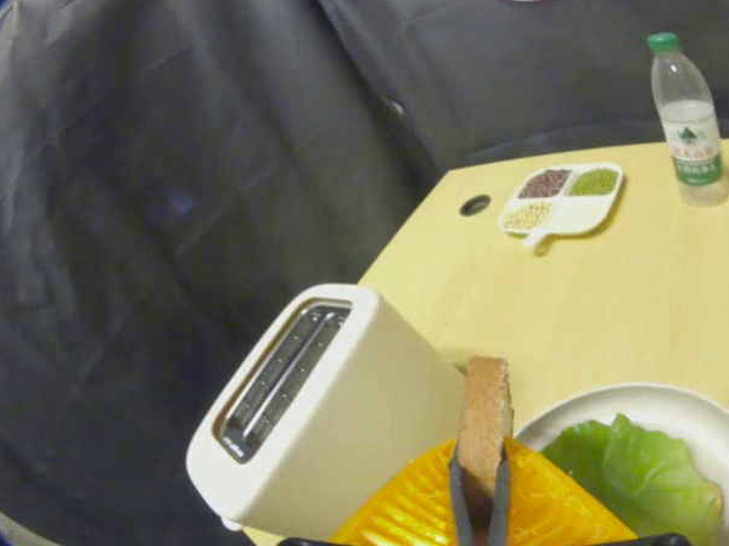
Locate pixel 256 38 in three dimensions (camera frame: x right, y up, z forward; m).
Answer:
(-0.296, 0.593, 0.732)

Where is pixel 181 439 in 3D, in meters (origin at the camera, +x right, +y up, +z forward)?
(-0.427, -0.388, 0.732)

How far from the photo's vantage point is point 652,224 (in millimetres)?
363

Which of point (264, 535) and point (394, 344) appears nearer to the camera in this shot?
point (394, 344)

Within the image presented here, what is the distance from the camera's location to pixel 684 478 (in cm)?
15.8

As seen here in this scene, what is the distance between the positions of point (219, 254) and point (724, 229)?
0.833 m

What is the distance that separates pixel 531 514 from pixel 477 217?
0.564 m

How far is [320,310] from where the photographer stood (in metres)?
0.306

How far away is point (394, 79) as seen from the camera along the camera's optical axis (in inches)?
32.14

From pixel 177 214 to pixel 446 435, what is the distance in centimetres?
68.0

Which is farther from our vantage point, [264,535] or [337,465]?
[264,535]

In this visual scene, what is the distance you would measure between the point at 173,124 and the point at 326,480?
30.51 inches

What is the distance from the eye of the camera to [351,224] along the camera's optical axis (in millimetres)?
925

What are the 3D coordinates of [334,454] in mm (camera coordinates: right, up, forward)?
(-27, -131, 234)

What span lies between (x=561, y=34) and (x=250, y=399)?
2.483 feet

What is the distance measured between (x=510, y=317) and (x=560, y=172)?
0.954ft

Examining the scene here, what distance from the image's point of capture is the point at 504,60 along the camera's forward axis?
2.095 feet

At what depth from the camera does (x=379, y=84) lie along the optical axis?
850 mm

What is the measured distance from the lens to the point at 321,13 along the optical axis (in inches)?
30.16

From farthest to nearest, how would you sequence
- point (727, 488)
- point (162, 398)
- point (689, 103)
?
point (162, 398) > point (689, 103) > point (727, 488)

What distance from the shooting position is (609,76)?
530 millimetres

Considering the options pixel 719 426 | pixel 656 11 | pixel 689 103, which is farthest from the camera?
pixel 656 11
